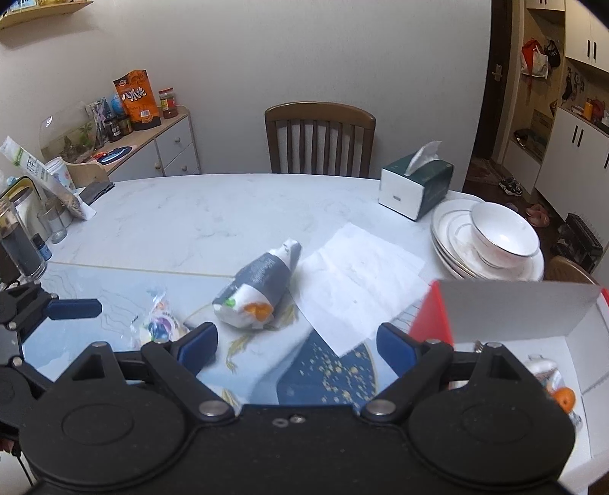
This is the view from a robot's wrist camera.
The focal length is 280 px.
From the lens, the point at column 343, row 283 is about 36.9 centimeters away.
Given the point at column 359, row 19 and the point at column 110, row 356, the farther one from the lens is the point at column 359, row 19.
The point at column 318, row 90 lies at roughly 100.2 centimeters from the camera.
